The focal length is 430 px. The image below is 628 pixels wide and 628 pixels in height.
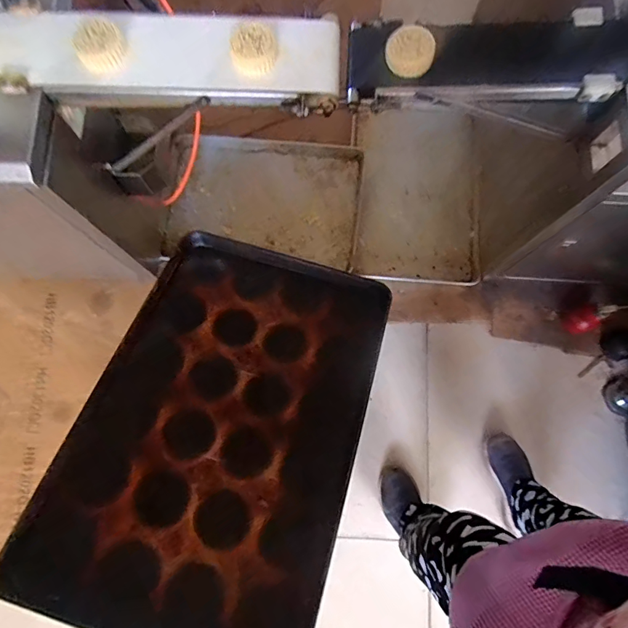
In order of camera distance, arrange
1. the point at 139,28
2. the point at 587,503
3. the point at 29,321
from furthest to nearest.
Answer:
the point at 29,321
the point at 587,503
the point at 139,28

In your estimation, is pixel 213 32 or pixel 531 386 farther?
pixel 531 386

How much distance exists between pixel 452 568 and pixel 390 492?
18.65 inches

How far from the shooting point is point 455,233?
4.391 ft

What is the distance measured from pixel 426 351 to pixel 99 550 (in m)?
0.950

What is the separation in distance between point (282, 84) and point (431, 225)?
2.601 ft

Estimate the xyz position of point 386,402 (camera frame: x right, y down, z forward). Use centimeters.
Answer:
(20.4, 25.1, 122.2)

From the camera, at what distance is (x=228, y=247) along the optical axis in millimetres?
812

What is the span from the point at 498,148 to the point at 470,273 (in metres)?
0.377

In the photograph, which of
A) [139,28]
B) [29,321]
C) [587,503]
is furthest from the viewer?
[29,321]

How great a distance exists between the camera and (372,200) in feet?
4.298

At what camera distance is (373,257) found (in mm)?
1317

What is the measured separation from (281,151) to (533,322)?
92.4cm

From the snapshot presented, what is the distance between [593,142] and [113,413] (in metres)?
0.892

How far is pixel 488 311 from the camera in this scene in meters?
1.279

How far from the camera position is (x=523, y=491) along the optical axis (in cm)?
109.8

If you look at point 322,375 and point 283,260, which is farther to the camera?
point 283,260

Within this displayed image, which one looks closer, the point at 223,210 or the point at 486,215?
the point at 486,215

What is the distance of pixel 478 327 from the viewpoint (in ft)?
4.199

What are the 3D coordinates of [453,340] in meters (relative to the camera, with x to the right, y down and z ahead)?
(0.411, 0.077, 1.277)

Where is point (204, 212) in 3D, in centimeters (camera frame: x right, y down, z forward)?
(-33.8, -31.3, 133.8)

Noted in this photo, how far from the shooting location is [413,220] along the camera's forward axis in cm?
133.6

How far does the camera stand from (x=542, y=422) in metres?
1.228
